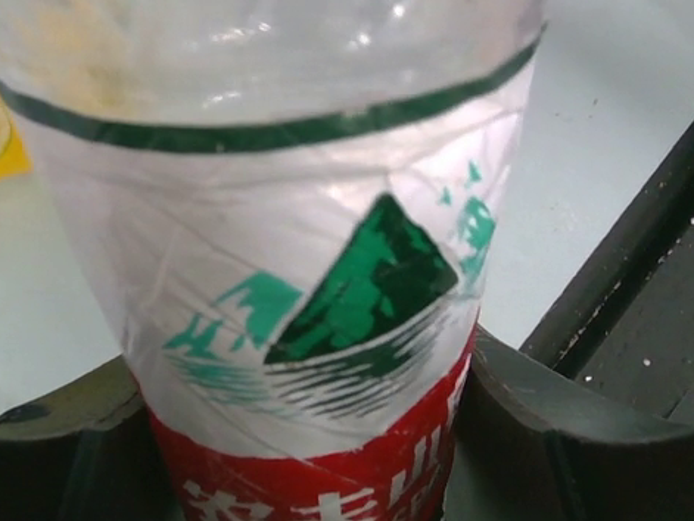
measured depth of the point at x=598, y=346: 34.3 centimetres.
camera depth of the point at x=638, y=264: 34.9 centimetres.
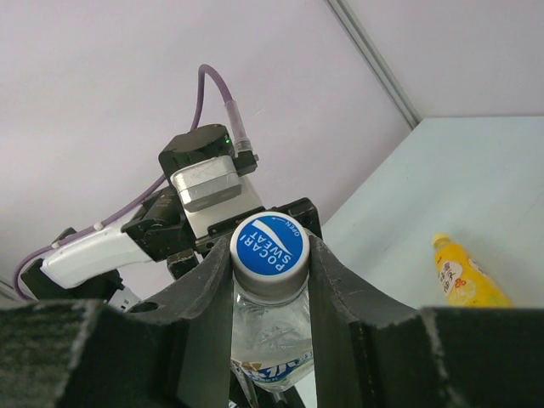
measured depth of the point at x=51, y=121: 70.7 centimetres.
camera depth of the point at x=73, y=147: 73.2 centimetres.
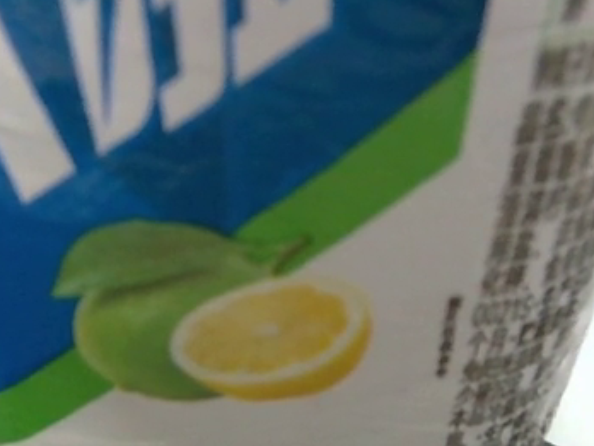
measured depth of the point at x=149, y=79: 4.8 centimetres.
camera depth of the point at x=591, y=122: 5.1 centimetres.
